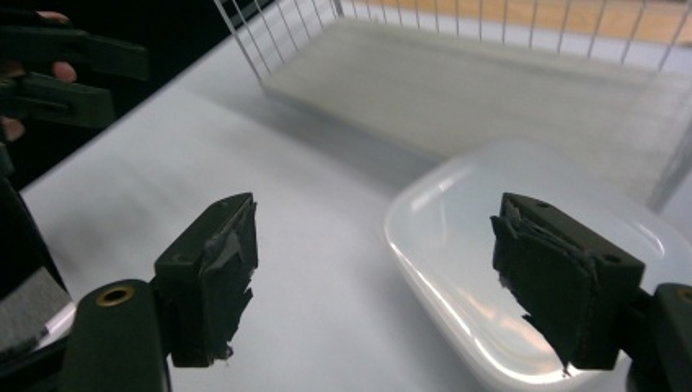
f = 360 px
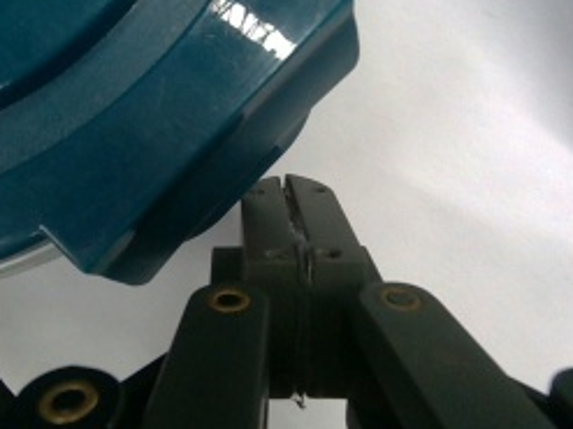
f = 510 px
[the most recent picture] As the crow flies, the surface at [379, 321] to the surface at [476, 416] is 2 centimeters.
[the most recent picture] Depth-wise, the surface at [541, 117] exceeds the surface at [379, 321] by 7 centimeters.
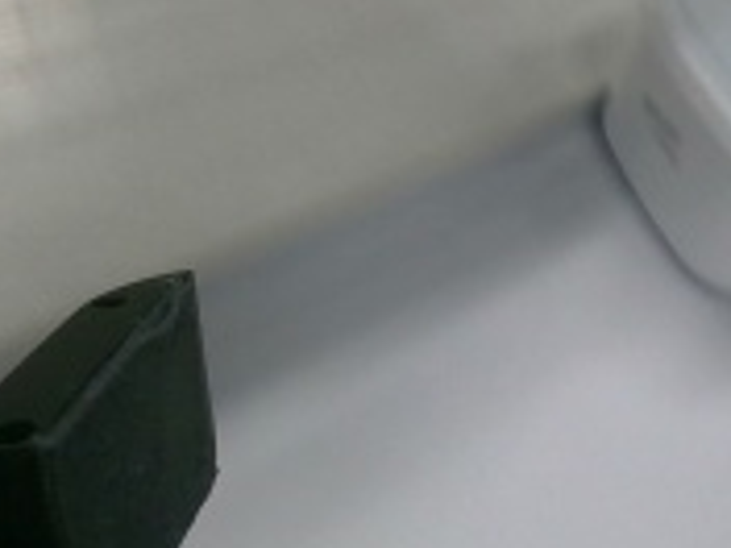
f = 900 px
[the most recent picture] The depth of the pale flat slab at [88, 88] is 31 centimeters.
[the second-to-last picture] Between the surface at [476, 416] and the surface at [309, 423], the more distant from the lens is the surface at [309, 423].
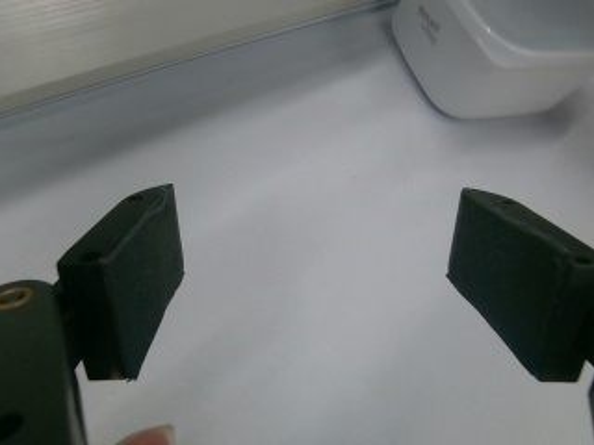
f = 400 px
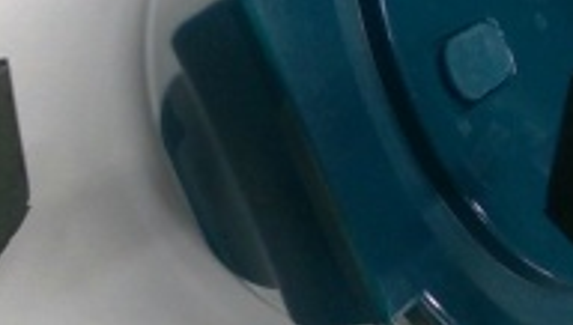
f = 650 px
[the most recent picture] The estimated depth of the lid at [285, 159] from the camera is 9 centimeters.
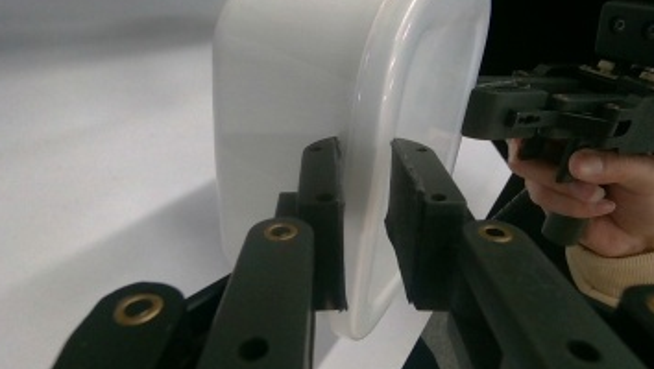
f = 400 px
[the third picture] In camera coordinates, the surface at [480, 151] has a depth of 33 centimeters.
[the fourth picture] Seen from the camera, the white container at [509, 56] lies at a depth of 24 centimeters.
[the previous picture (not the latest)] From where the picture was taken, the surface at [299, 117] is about 9 centimeters away.
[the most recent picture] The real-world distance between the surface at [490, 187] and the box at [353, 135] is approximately 40 centimeters.
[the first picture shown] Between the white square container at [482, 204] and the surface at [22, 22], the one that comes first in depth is the white square container at [482, 204].
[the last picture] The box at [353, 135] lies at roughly 12 centimeters from the camera.
